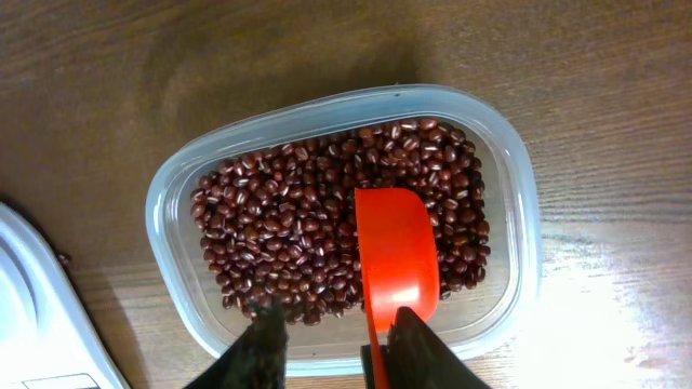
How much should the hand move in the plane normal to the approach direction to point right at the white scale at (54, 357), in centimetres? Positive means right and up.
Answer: -21.6, -14.8
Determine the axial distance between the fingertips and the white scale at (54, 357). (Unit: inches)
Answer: 4.4
